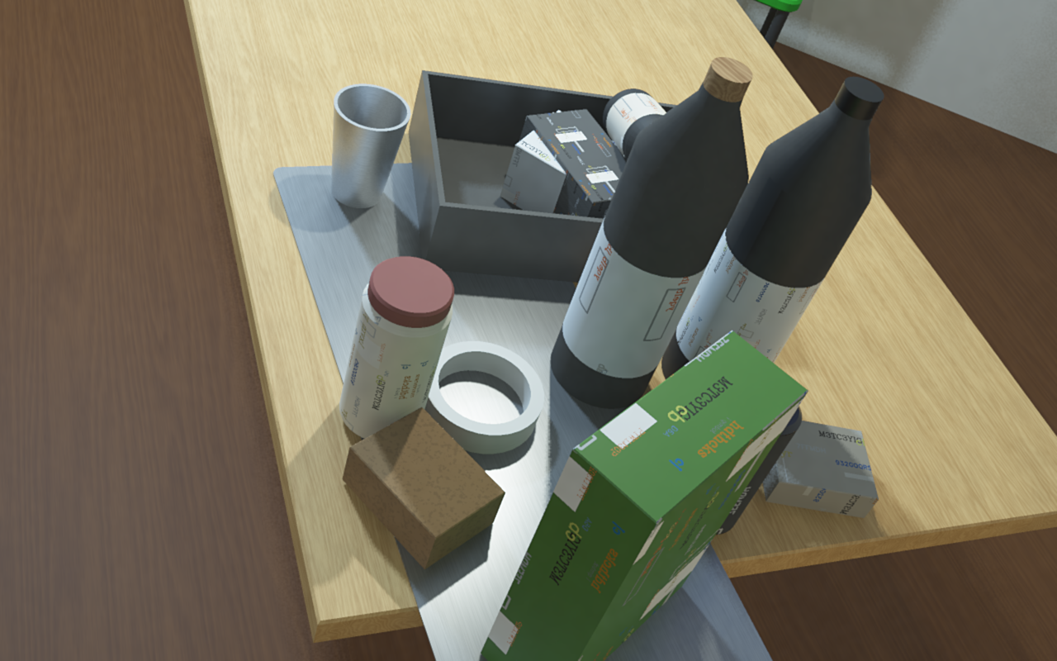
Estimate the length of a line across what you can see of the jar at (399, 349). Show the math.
Real size ≈ 6.3 cm
Edges: (352, 339), (438, 358)
Size in pixels = √((438 - 352)² + (358 - 339)²) = 88 px
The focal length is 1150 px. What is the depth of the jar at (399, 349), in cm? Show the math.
Distance = focal length · real size / size in pixels = 1150 · 6.3 / 88 = 82.3 cm
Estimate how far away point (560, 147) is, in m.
1.08
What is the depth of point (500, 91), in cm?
113.6
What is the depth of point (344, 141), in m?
1.01
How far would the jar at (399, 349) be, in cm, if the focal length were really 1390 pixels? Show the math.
Distance = focal length · real size / size in pixels = 1390 · 6.3 / 88 = 99.5 cm
